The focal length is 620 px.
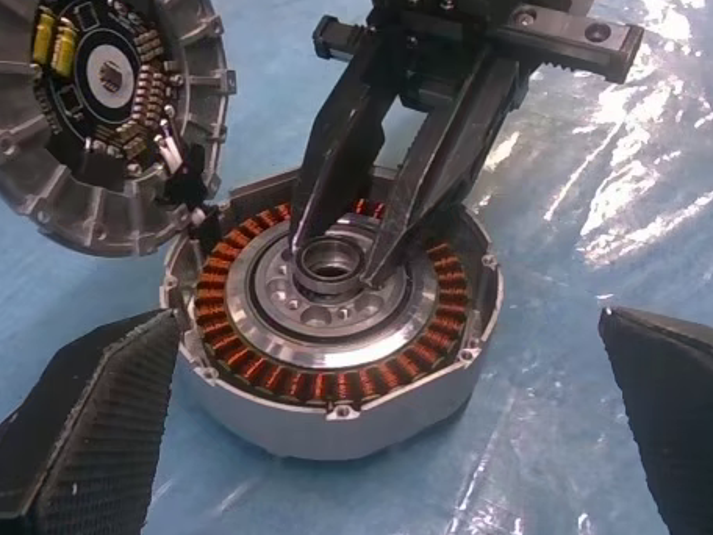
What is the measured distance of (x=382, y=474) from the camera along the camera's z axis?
0.17 metres

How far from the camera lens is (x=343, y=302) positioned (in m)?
0.17

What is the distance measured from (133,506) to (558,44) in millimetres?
146

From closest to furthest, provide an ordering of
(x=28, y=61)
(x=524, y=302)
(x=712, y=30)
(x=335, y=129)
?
(x=28, y=61) → (x=335, y=129) → (x=524, y=302) → (x=712, y=30)

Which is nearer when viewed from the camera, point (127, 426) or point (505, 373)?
point (127, 426)

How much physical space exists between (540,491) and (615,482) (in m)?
0.02

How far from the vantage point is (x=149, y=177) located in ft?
0.54

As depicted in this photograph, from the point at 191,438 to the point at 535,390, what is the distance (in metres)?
0.10

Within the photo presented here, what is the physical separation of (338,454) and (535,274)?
103mm

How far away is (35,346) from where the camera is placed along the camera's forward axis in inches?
7.58

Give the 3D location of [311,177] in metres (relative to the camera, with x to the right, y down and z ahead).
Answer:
(-0.013, -0.025, 0.174)

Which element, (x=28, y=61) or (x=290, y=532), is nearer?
(x=28, y=61)

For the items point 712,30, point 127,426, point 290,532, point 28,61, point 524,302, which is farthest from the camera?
point 712,30

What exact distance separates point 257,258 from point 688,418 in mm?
122

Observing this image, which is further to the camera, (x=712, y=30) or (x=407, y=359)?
(x=712, y=30)

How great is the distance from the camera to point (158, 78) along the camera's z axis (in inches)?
6.57

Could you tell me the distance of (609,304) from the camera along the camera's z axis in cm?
21.1

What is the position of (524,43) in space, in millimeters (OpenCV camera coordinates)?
(44, -59, 165)

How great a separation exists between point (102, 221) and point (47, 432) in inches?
3.72

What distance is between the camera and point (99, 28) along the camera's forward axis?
0.15 m

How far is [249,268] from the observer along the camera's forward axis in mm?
175

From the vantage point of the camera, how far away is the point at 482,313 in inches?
6.58

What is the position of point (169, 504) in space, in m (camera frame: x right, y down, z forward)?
(-0.049, 0.062, 0.158)
